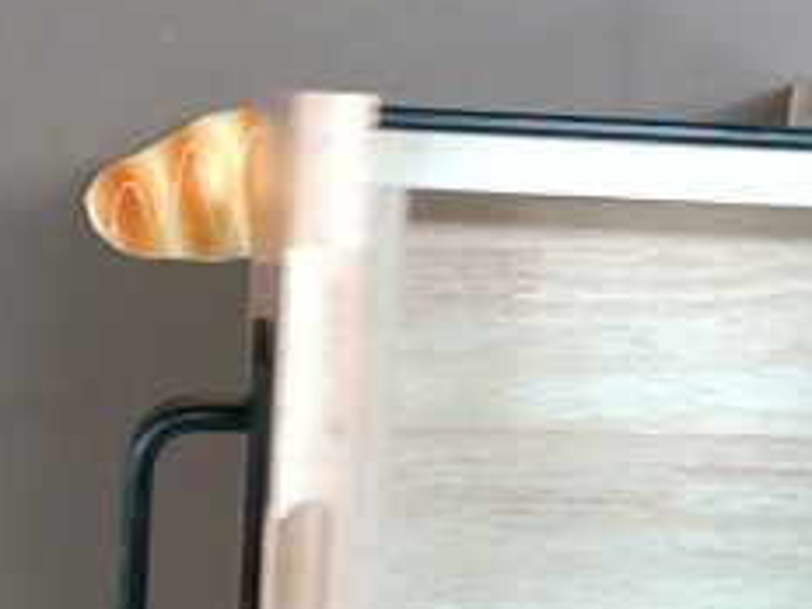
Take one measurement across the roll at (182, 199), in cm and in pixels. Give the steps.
Real size ~ 5.6 cm
Opposite edges: (182, 127), (182, 260)
Size in pixels = 260 - 127 = 133 px
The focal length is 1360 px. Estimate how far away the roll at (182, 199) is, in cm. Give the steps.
Depth = focal length * real size / size in pixels = 1360 * 5.6 / 133 = 57.3 cm
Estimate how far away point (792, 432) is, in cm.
40.1
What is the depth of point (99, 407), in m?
0.595
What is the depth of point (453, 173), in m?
0.322
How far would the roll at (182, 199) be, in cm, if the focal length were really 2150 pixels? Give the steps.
Depth = focal length * real size / size in pixels = 2150 * 5.6 / 133 = 90.5 cm
